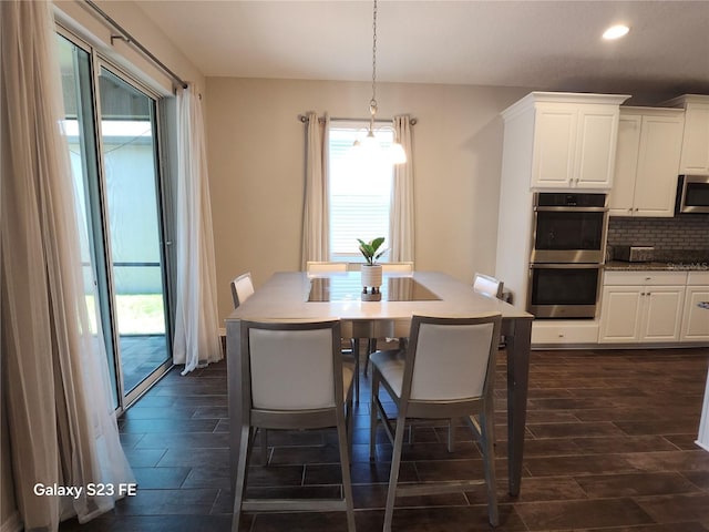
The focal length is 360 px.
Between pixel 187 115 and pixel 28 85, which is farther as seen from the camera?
pixel 187 115

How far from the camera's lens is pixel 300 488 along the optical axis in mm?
1805

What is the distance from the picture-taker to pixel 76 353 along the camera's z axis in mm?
1537

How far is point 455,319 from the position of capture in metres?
1.44

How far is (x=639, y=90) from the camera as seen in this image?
3906 millimetres

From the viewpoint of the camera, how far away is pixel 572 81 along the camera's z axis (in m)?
3.69

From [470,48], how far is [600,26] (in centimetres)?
92

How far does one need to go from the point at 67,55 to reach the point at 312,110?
2.17 m

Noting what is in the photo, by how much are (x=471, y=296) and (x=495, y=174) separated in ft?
7.92

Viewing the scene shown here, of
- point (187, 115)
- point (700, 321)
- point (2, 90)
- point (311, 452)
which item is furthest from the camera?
point (700, 321)

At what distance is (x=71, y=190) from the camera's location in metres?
1.53

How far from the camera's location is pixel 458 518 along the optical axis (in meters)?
1.63

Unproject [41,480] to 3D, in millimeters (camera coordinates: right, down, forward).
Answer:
(-1244, 852, 1438)

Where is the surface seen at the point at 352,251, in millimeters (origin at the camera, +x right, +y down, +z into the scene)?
(-18, -166, 4023)

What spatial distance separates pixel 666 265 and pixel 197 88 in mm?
4848

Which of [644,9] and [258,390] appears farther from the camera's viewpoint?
[644,9]

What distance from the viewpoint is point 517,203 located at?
3652 millimetres

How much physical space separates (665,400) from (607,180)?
77.2 inches

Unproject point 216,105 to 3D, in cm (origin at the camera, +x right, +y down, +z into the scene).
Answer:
(-142, -165, 373)

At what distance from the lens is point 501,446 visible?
7.10ft

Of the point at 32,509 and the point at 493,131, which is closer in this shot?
the point at 32,509

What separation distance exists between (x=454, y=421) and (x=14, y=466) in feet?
6.72

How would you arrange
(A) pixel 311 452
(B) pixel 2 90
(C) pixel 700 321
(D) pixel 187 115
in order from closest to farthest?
(B) pixel 2 90
(A) pixel 311 452
(D) pixel 187 115
(C) pixel 700 321
